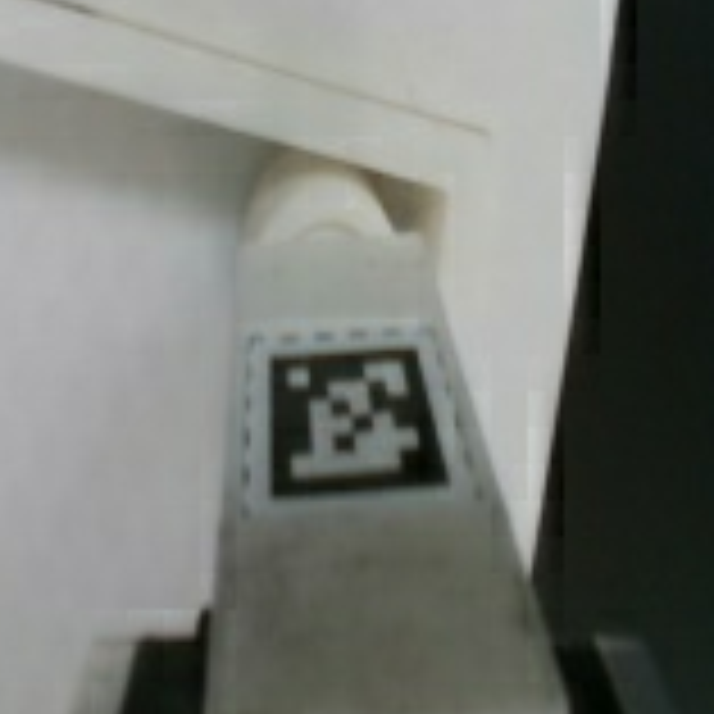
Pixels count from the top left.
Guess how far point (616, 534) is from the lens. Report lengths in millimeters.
183 millimeters.

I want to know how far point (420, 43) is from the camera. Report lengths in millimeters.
124 millimeters.

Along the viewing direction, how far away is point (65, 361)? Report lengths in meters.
0.151 meters.

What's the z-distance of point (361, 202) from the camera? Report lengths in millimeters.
129 millimeters.

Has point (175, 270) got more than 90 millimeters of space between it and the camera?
Yes.

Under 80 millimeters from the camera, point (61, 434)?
No.

